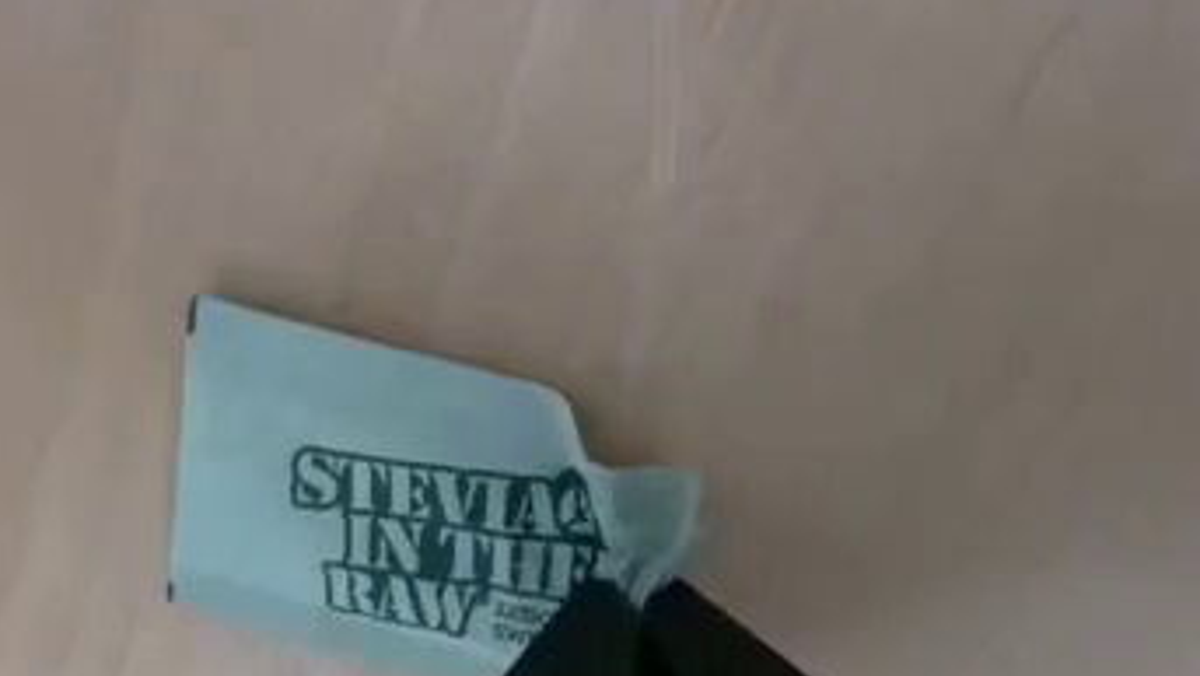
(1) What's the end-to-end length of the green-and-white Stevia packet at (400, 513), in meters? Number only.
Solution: 0.051
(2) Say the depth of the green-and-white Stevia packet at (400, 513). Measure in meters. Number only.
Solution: 0.113
